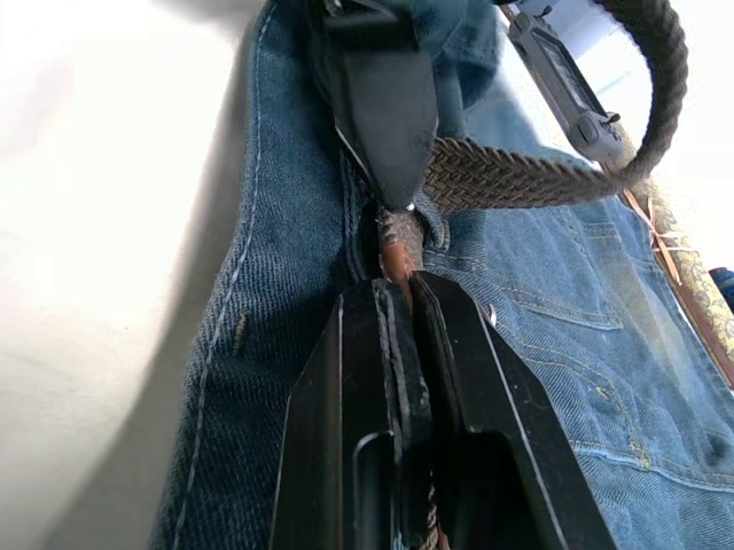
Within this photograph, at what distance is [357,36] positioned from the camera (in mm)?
124

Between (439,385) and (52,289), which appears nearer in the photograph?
(439,385)

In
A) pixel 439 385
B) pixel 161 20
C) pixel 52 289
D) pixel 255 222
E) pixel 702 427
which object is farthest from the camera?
pixel 702 427

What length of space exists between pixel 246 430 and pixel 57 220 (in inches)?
2.24

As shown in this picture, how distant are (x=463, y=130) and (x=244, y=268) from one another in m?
0.104

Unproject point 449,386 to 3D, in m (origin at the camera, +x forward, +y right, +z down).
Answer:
(0.061, 0.010, 0.016)

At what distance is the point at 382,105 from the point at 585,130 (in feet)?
1.607

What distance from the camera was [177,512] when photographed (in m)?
0.073

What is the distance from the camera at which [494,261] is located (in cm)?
20.2

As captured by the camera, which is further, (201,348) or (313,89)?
(313,89)

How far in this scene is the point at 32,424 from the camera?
0.074 m

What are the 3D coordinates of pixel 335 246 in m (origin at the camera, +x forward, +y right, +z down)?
(0.121, -0.009, -0.006)

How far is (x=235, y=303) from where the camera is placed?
0.314 feet

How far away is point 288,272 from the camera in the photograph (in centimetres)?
10.8

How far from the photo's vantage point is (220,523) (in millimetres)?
74

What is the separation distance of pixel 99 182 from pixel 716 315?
626 mm

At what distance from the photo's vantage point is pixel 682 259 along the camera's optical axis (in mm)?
551

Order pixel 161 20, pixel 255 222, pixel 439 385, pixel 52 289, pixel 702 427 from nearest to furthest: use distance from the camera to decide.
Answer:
pixel 439 385 → pixel 52 289 → pixel 255 222 → pixel 161 20 → pixel 702 427

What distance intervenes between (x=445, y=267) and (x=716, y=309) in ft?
1.728

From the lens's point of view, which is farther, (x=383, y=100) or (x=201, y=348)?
(x=383, y=100)

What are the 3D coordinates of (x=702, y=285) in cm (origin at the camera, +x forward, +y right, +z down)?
(53.7, 39.3, 2.0)

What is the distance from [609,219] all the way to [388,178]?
0.357m

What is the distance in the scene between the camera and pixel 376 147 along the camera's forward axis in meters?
0.114
